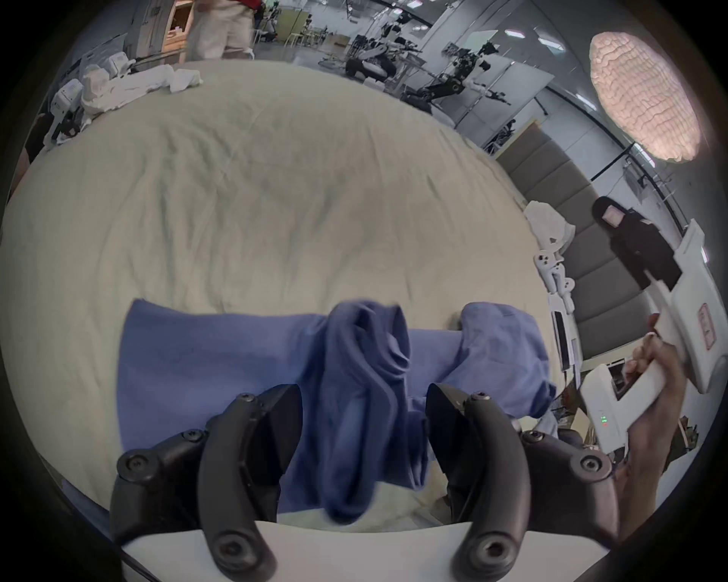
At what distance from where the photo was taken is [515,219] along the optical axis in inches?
20.81

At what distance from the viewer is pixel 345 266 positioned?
0.622ft

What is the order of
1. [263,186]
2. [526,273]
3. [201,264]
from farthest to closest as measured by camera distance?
[526,273] > [263,186] > [201,264]

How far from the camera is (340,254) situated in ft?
0.629

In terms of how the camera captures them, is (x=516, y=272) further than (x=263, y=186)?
Yes

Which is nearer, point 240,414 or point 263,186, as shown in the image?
point 240,414

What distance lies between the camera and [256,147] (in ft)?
0.637

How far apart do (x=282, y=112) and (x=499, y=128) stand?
2.857 m

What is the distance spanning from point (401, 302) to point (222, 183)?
20.9cm

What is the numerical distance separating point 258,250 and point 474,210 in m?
0.401

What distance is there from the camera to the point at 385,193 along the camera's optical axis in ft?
0.847

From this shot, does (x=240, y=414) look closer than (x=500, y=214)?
Yes

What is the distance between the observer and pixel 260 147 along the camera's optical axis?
0.198 m

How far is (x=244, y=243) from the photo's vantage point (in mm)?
154

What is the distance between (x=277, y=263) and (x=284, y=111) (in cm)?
29.4

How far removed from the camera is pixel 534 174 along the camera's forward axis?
2.351ft

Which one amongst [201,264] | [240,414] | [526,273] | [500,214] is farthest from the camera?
[500,214]

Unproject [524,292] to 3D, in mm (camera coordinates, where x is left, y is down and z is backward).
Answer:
(-321, 2, -356)

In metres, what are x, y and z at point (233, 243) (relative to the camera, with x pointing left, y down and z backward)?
(0.105, -0.038, -0.149)

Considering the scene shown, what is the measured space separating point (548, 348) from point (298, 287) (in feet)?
1.627

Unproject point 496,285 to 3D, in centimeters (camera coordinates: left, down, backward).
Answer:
(-21.1, -1.1, -30.4)

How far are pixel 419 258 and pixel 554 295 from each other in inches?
20.48

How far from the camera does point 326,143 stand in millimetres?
252
